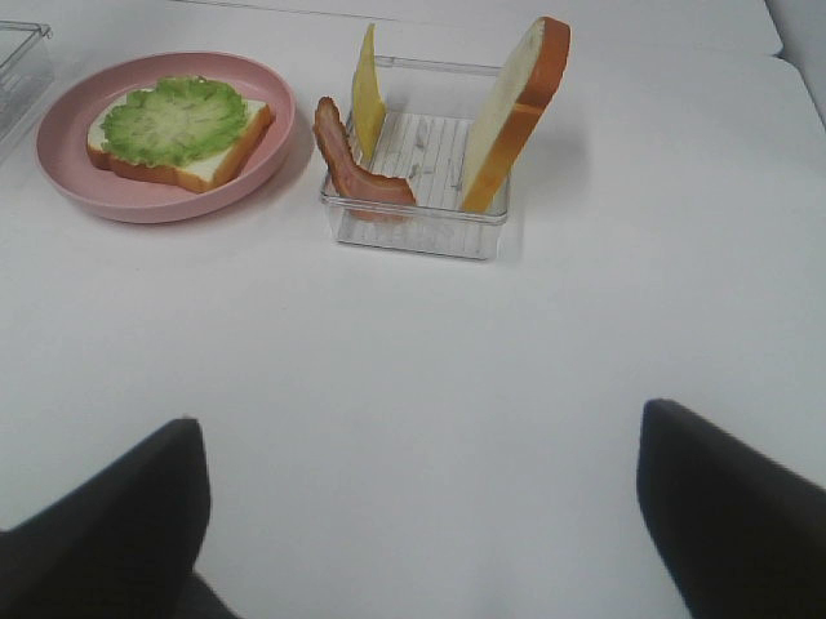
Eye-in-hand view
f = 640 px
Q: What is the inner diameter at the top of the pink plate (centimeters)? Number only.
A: 19.7
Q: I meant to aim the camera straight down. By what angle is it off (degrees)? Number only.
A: 38
